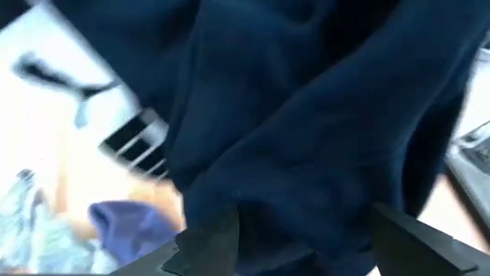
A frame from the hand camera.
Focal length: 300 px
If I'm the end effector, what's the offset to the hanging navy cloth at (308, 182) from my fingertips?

Right: 0.0 cm / up: 1.6 cm / back: 0.7 cm

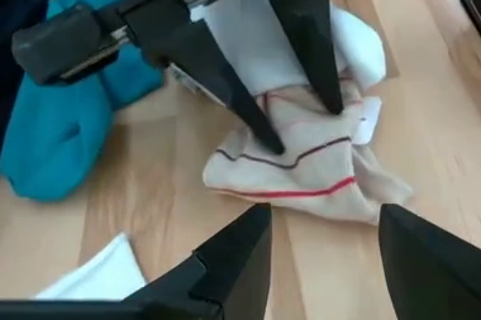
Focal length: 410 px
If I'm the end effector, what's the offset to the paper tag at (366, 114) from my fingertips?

Right: 2.8 cm / up: 0.3 cm / forward: 10.6 cm

